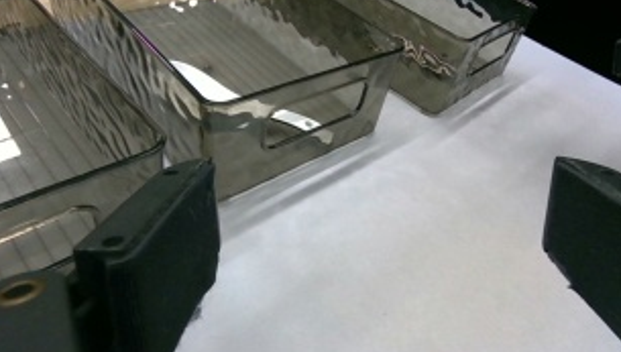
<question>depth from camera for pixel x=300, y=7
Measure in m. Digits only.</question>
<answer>0.366</answer>
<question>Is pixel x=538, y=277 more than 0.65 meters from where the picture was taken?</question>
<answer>no</answer>
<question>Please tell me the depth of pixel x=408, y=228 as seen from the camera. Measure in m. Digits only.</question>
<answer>0.283</answer>
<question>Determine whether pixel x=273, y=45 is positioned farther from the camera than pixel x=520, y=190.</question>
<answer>yes</answer>
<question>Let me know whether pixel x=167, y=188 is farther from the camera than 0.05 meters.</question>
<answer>yes</answer>
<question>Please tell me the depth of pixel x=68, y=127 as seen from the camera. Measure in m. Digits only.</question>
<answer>0.297</answer>
